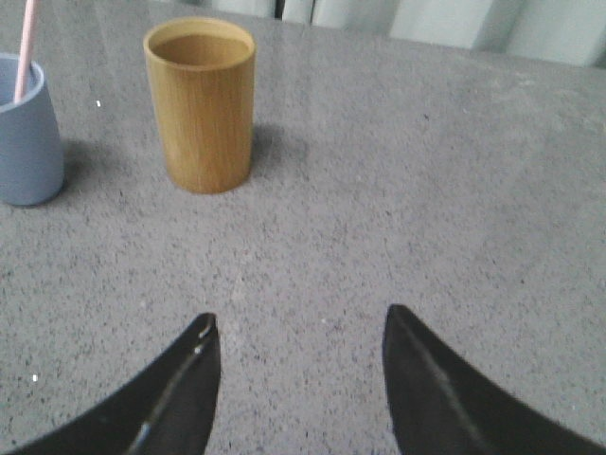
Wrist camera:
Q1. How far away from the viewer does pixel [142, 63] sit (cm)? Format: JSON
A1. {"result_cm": 55.5}

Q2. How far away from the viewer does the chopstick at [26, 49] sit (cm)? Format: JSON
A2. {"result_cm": 32.3}

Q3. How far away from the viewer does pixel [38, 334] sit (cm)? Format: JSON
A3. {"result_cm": 31.8}

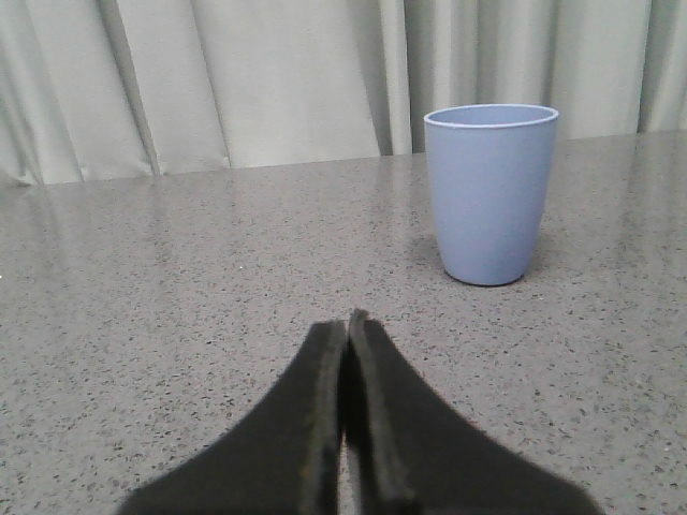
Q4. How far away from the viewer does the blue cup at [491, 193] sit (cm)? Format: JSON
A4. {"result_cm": 30.3}

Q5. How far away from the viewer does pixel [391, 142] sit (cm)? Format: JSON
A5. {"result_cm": 70.2}

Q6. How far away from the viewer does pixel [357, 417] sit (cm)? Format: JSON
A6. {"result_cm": 9.2}

